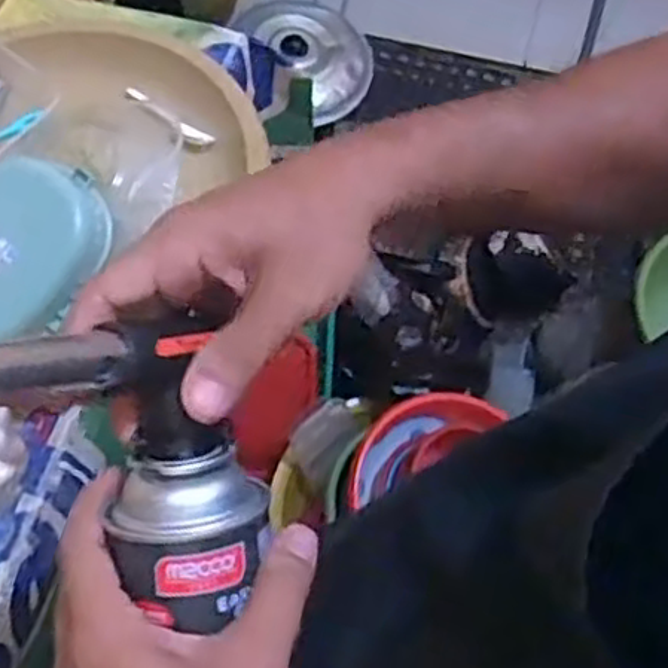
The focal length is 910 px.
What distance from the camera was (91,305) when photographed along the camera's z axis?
338mm

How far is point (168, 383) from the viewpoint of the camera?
353mm

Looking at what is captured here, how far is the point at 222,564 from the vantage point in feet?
1.15

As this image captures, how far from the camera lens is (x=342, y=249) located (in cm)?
35.4

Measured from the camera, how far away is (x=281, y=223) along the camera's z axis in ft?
1.15

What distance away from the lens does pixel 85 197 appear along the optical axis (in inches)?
31.17

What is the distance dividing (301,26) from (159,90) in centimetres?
74.5

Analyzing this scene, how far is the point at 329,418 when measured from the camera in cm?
139.0

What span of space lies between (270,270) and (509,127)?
12.1 centimetres

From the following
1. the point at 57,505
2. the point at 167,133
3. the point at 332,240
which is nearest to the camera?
the point at 332,240

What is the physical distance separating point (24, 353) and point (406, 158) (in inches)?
6.70

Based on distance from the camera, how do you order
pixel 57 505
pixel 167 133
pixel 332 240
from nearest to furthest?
pixel 332 240 < pixel 57 505 < pixel 167 133

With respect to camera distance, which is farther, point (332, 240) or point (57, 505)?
point (57, 505)

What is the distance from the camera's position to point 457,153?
0.38 m

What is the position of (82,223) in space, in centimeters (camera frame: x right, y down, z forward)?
(-22.1, -9.8, 78.5)

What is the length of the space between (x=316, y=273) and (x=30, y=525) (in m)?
0.51

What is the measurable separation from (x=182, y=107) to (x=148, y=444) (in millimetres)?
637

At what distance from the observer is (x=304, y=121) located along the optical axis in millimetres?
1132

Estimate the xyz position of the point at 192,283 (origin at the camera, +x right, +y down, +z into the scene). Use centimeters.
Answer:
(-5.5, -2.0, 35.2)

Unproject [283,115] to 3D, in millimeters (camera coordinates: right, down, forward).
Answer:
(-64, -275, 1119)

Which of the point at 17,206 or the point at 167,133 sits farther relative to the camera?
the point at 167,133

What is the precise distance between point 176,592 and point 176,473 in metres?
0.04
